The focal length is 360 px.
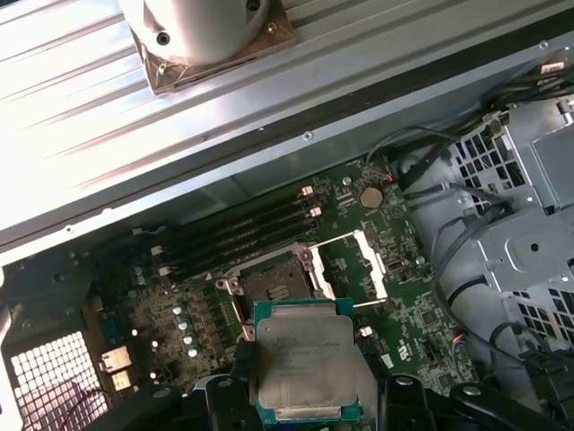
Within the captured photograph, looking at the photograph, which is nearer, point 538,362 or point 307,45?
point 538,362

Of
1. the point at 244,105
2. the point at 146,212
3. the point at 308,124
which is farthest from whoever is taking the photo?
the point at 244,105

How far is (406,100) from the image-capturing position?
0.628 feet

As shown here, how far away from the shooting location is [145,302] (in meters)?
0.33

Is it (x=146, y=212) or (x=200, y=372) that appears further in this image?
(x=200, y=372)

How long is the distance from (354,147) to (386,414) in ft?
0.77

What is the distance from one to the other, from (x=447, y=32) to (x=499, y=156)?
0.17 meters

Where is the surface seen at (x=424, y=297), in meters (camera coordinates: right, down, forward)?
(0.130, 0.072, 0.329)

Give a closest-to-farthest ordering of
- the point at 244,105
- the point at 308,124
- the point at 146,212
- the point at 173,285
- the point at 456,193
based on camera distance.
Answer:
the point at 308,124 < the point at 146,212 < the point at 173,285 < the point at 456,193 < the point at 244,105

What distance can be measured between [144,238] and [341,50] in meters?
0.28

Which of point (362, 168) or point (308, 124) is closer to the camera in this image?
point (308, 124)

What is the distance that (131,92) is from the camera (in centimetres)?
37.9

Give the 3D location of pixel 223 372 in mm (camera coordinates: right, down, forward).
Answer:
(-56, 140, 325)

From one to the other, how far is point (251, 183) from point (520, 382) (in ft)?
1.01

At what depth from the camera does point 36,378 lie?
0.24 meters

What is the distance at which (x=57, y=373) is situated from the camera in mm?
256

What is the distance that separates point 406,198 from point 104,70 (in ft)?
1.14

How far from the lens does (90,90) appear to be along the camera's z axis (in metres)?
0.38

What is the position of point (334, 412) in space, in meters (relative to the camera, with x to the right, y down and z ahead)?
(0.022, 0.084, 0.154)

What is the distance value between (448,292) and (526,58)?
217mm

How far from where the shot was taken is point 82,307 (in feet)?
1.00

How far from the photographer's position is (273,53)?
37.4 cm

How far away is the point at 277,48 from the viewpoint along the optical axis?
1.206 feet
